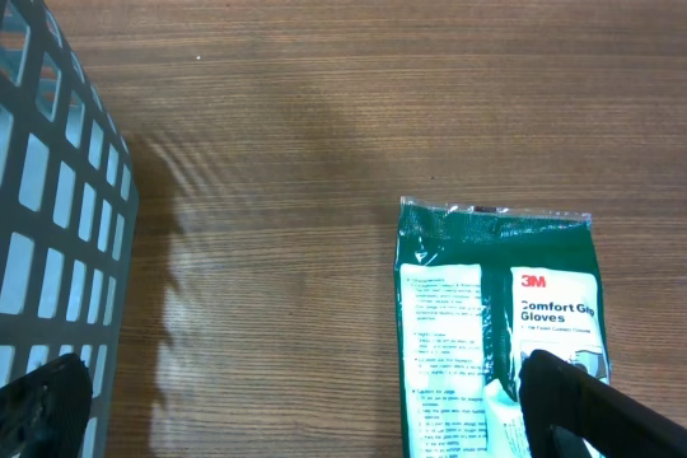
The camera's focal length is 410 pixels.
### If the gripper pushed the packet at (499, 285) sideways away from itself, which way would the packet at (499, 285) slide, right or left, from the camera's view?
right

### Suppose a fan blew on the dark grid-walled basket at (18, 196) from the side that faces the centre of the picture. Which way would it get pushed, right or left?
left

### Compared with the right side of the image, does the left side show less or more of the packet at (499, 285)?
less

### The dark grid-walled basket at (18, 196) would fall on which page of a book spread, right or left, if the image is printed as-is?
left

